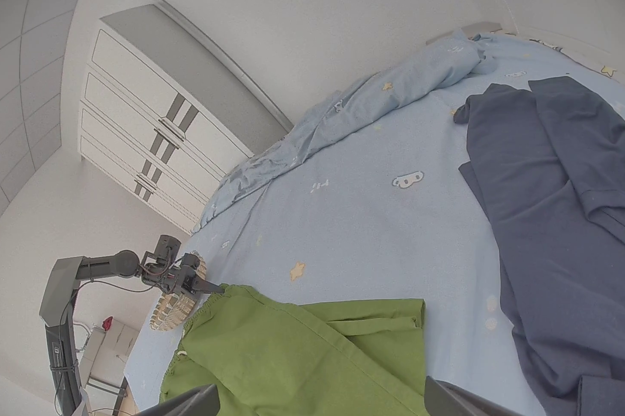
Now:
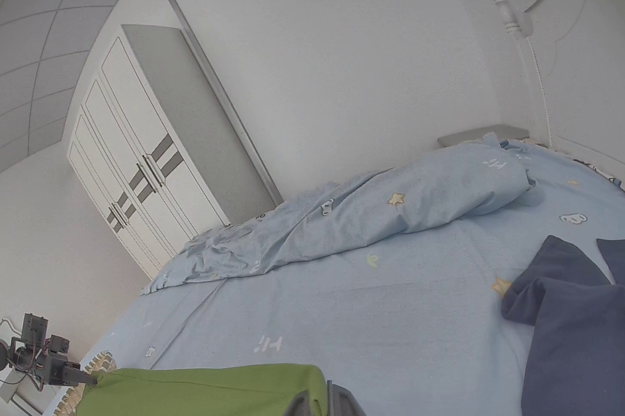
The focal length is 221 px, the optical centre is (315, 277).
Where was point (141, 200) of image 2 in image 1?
[165, 161]
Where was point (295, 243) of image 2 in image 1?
[321, 135]
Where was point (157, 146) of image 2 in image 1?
[170, 107]
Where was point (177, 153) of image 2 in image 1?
[191, 107]
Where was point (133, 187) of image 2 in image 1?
[155, 151]
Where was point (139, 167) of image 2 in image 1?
[157, 131]
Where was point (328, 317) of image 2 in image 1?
[355, 159]
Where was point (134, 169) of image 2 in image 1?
[152, 135]
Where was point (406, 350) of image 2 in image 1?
[403, 152]
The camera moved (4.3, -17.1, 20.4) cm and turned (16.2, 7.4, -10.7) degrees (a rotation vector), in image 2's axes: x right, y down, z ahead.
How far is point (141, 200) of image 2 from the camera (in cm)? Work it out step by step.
Same point in image 1: (165, 161)
Lens distortion: too large to triangulate
Estimated depth ≈ 132.9 cm
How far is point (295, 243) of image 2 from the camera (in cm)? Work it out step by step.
Same point in image 1: (321, 135)
Lens distortion: too large to triangulate
Estimated depth ≈ 50.9 cm
